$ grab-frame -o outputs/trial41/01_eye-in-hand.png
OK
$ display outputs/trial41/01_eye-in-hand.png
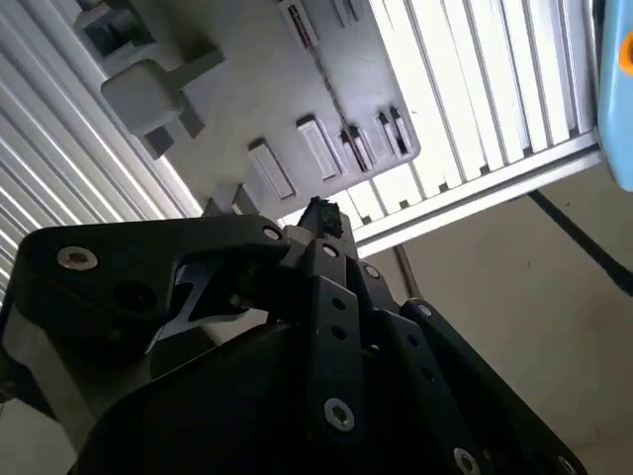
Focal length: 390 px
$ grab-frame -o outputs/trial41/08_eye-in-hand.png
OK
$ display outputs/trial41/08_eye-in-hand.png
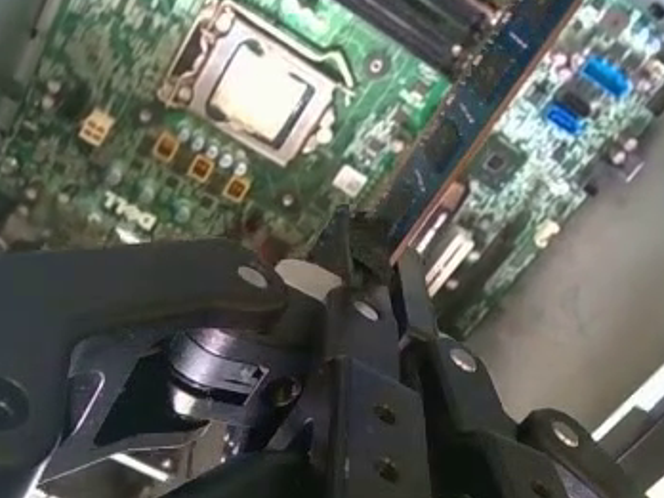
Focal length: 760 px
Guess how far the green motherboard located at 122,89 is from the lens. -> 13.5 inches.
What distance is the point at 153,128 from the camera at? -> 13.8 inches.
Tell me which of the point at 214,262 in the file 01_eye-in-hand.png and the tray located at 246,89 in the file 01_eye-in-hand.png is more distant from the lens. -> The tray located at 246,89 in the file 01_eye-in-hand.png.
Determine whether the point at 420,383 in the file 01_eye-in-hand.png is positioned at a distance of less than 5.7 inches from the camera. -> Yes.
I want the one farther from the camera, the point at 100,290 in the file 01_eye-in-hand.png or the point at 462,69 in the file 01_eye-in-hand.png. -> The point at 462,69 in the file 01_eye-in-hand.png.
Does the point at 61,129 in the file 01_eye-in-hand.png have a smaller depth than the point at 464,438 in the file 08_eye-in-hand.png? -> No.
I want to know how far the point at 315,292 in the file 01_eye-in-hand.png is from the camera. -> 3.6 inches.
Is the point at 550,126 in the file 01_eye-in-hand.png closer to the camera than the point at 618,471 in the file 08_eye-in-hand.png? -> No.
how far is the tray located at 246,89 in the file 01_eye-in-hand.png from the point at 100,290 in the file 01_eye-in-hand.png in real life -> 11.1 inches.
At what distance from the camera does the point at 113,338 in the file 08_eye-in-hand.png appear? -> 3.5 inches.
